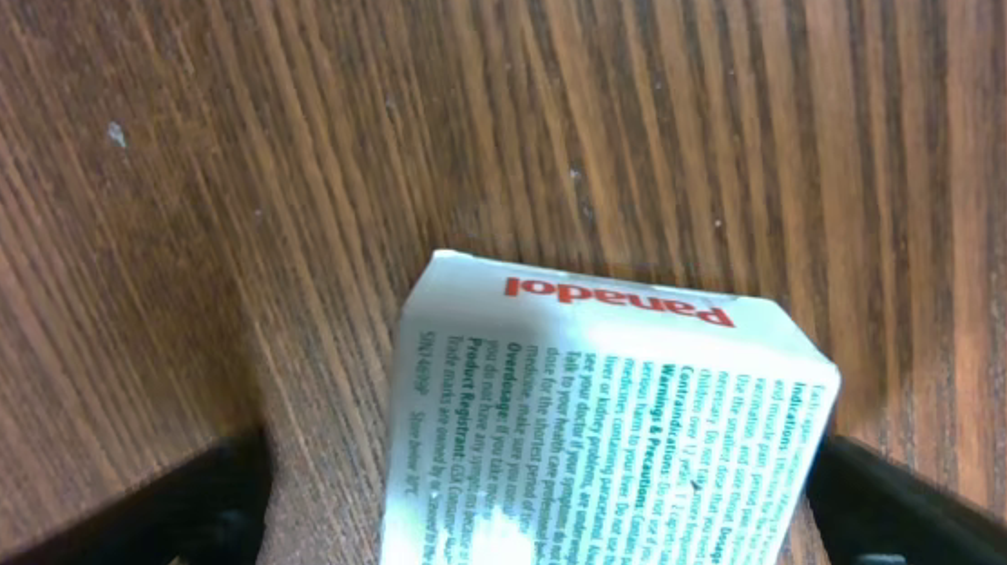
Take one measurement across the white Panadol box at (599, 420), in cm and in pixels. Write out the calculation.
Real span ~ 5.8 cm
Endpoints: (391, 406), (819, 435)
Apparent span = sqrt((819 - 391)**2 + (435 - 406)**2) = 429 px
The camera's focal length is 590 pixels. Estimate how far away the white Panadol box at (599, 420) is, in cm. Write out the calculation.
Distance = focal length * real span / apparent span = 590 * 5.8 / 429 = 8.0 cm
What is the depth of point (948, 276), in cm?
8.9
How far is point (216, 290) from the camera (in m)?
0.088
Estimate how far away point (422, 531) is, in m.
0.084
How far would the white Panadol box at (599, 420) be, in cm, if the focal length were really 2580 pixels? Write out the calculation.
Distance = focal length * real span / apparent span = 2580 * 5.8 / 429 = 34.9 cm
